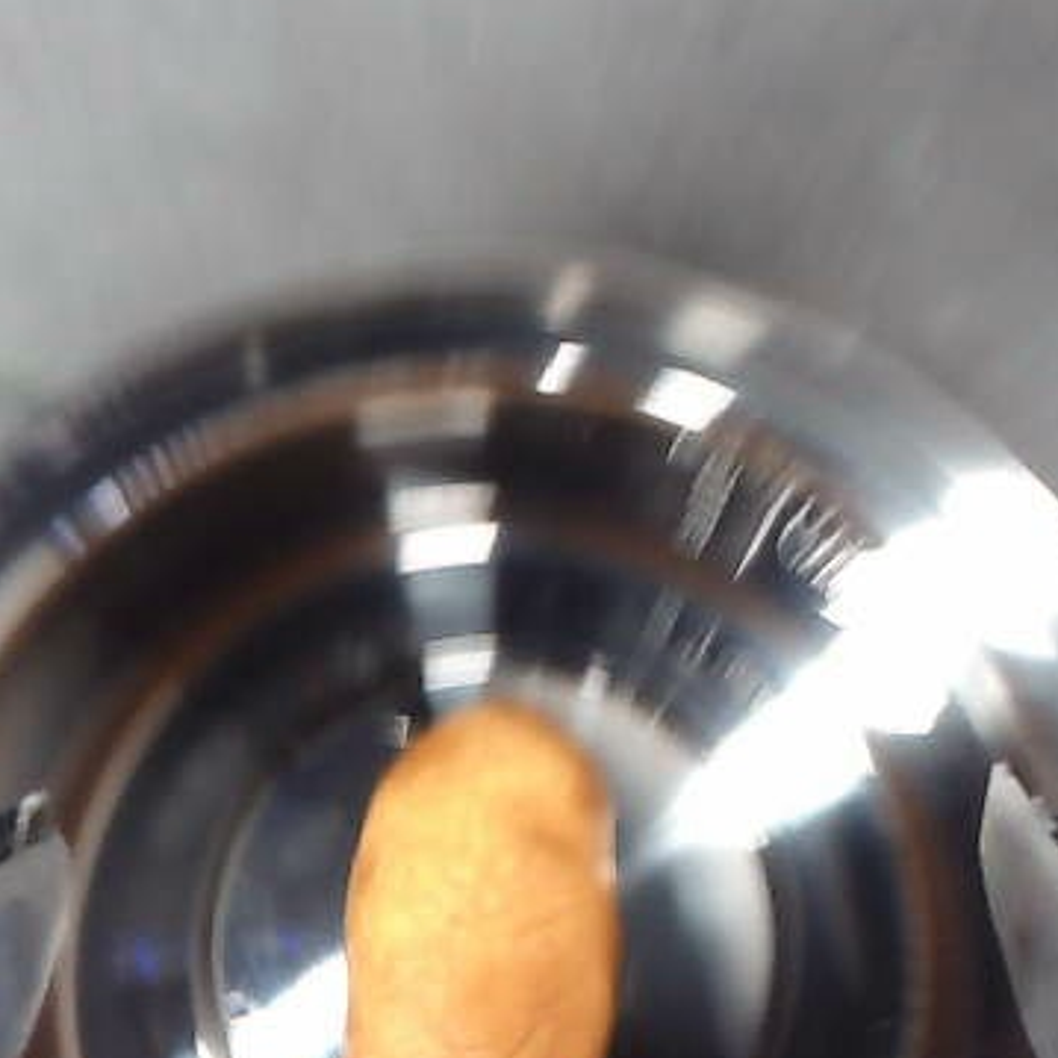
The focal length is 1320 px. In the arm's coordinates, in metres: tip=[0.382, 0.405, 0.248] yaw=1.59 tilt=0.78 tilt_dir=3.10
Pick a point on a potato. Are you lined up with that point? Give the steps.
Potato: pixel (481, 979)
Going straight down, the gripper lands at: (488, 971)
Error right in the picture ≈ -0.002 m
Error up in the picture ≈ -0.001 m
Picture right, in the arm's axes = (cos(yaw), sin(yaw)) = (cos(1.59), sin(1.59)) = (-0.019, 1.000)
Picture up, in the arm's axes = (-sin(yaw), cos(yaw)) = (-1.000, -0.019)
Move = error right * picture right + error up * picture up = -0.002 * (-0.019, 1.000) + (-0.001) * (-1.000, -0.019) = (0.001, -0.002) m
Goal = tip + move = (0.382, 0.405) + (0.001, -0.002) = (0.383, 0.403) m
Distance to move = sqrt(0.001^2 + (-0.002)^2) = 0.002 m
Lined up (within 0.02 m)? 0.002 < 0.02, so yes
